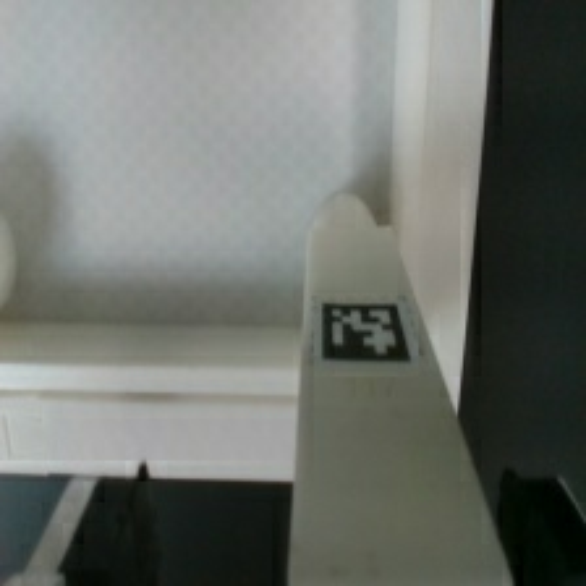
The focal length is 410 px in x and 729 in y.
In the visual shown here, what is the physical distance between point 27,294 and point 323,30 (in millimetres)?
144

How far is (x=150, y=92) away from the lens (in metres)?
0.17

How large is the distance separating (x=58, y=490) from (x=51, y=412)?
5.6cm

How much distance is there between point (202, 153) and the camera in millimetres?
174

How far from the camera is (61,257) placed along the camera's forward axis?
0.18 meters

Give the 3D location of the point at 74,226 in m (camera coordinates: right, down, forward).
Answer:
(-0.097, -0.015, 0.180)

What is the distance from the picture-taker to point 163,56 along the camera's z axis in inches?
6.58

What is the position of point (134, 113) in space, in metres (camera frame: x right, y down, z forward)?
(-0.067, -0.041, 0.171)

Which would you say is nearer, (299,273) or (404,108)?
(404,108)

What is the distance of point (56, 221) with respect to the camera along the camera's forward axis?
0.590 ft

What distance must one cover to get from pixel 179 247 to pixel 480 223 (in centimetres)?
13.0

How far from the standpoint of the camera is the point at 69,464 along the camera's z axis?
6.65 inches

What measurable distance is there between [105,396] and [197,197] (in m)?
0.06

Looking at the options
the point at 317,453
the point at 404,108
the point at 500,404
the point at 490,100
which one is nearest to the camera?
the point at 317,453

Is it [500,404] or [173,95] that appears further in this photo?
[500,404]

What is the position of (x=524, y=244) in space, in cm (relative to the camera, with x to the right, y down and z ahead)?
(9.8, -1.1, 17.9)

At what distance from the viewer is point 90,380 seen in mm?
162

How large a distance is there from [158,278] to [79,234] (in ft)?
0.12

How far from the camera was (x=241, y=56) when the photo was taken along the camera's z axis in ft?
0.55

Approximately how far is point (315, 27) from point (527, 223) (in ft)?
0.33

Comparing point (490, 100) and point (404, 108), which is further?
point (490, 100)

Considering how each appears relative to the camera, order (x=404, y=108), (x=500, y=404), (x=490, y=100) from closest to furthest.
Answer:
(x=404, y=108)
(x=490, y=100)
(x=500, y=404)

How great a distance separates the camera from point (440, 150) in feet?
0.48
